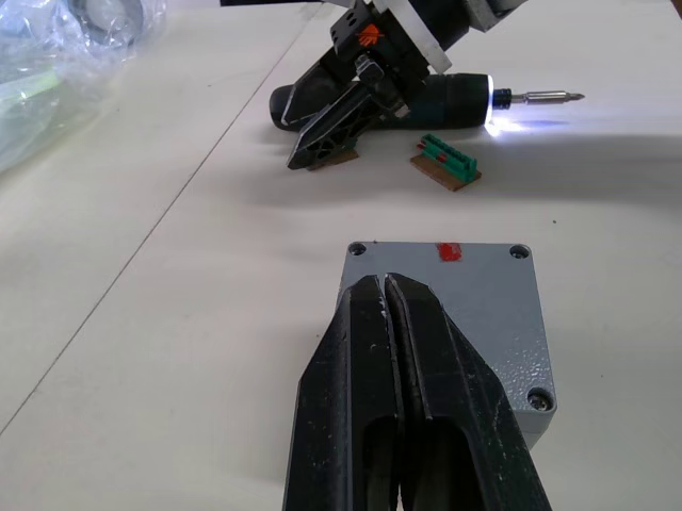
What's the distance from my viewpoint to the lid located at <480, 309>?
15.4 cm
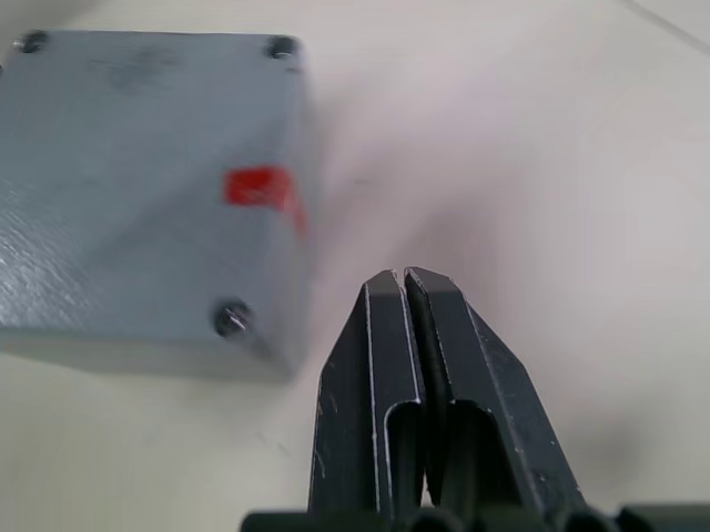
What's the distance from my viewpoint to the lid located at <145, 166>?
9.5 cm
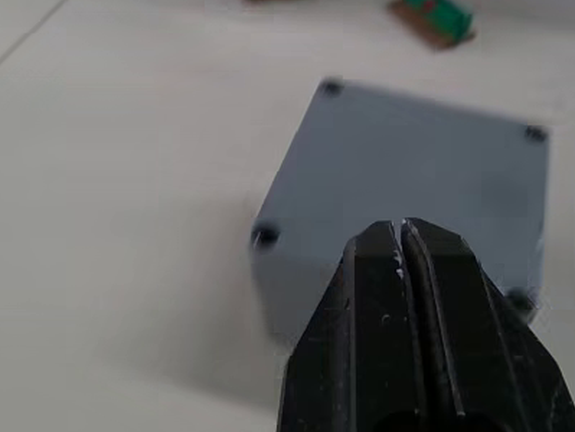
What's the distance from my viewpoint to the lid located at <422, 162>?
16.6 cm
